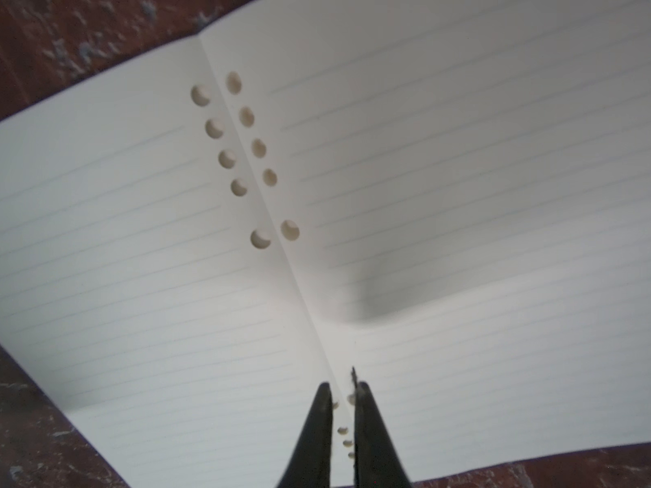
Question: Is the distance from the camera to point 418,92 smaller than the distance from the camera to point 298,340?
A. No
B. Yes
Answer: B.

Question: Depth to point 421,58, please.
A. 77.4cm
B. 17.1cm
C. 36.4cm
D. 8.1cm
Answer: D.

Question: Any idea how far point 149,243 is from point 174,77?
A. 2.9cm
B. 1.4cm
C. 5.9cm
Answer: C.

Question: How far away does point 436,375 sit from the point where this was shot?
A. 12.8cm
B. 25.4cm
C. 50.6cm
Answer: A.

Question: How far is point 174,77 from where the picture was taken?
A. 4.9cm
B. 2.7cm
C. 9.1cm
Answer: C.

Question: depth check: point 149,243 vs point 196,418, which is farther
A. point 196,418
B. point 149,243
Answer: A.

